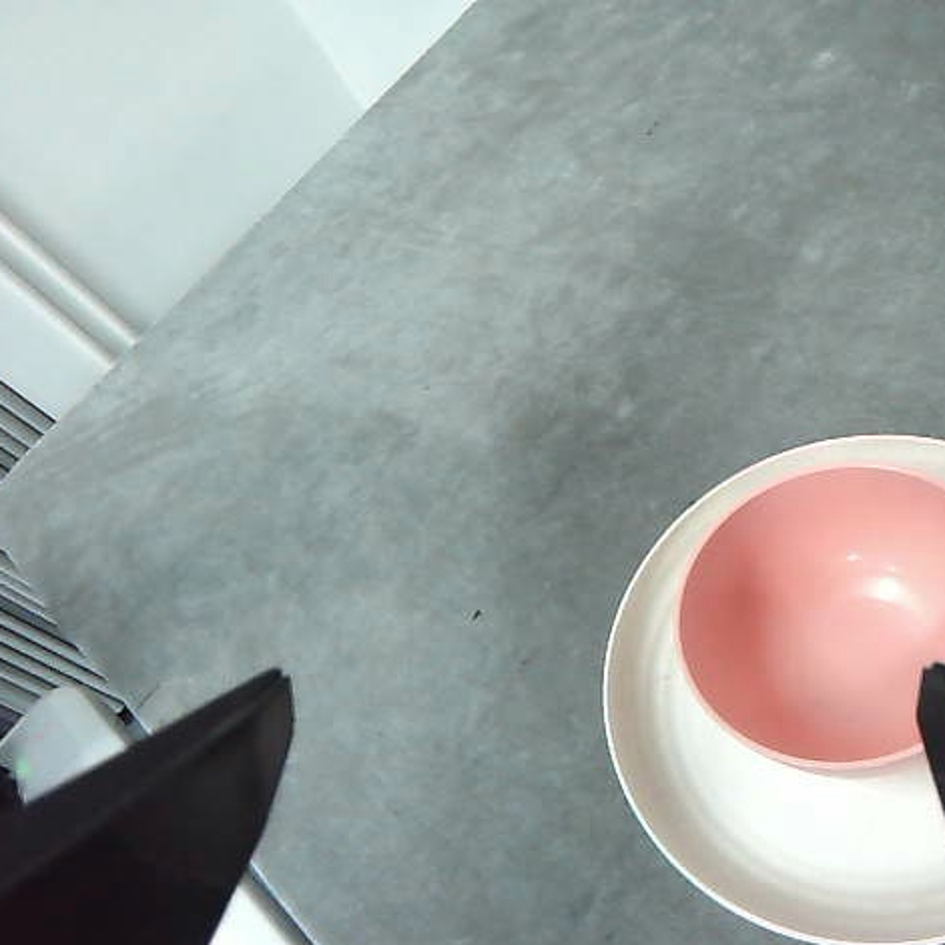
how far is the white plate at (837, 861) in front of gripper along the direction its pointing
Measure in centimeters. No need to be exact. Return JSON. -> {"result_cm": 15}
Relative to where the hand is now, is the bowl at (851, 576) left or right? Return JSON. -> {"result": "right"}
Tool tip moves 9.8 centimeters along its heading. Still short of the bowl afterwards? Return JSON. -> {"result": true}
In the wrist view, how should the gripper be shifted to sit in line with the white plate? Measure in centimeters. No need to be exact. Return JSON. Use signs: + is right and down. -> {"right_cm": 8, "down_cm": 17}
